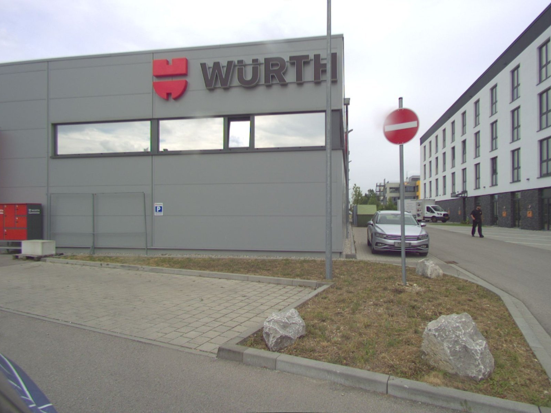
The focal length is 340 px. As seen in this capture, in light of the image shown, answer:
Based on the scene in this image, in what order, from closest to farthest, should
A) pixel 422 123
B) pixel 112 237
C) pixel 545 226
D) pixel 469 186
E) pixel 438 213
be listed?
pixel 422 123 → pixel 112 237 → pixel 545 226 → pixel 469 186 → pixel 438 213

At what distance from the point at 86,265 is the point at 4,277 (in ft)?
5.74

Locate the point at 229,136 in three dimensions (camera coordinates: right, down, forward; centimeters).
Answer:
(-147, -222, 1121)

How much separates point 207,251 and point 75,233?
4.76 m

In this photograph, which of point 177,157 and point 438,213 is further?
point 438,213

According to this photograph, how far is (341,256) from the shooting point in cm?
1025

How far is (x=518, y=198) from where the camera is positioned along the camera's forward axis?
26.3m

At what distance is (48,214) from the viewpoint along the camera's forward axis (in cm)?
1224

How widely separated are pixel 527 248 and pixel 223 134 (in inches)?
459

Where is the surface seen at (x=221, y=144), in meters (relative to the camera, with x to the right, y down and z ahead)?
(-1.74, -1.97, 11.21)

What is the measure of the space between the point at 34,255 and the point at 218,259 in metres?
5.67

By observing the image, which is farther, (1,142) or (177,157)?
(1,142)

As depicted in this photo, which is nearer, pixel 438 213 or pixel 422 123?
pixel 422 123

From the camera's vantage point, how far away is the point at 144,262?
930 cm

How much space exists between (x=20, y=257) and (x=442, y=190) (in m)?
47.9

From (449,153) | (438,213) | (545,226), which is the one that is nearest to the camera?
(545,226)

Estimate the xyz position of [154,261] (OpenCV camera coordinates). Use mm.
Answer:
(-3345, 1483, 9680)

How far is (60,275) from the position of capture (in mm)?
8119

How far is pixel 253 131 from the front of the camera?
1099 centimetres

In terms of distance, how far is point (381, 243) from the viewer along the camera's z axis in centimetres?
1101

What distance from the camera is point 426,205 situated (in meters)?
42.5

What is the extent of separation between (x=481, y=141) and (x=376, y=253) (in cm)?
2835

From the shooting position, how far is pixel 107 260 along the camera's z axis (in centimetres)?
984
